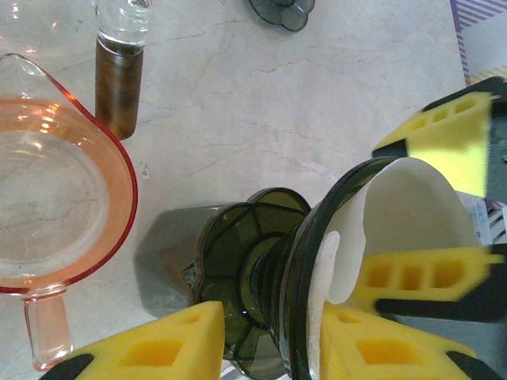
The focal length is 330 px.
**Would the dripper need a longer hook than the grey block near column 165, row 260 to pull it in to the camera?**
No

**Pulled directly away from the camera, would the grey block near column 165, row 260 lead the way ahead of the white coffee filter?**
Yes

**If this photo were mirrored left-to-right, would the white coffee filter then appear to the right of the grey block near column 165, row 260?**
No

**If sunlight bounced off a mirror at the dripper and landed on the pink pitcher, which way in the frame would the reflected light travel, right or left?**
Left

**Suppose a tracker confused the two and placed the pink pitcher at the white coffee filter's location. In the image, is its error toward the right or left?**
Right

**If every pixel's y is replaced by the image height minus y, which side of the dripper does the grey block near column 165, row 260 land on, left or right?**
Left

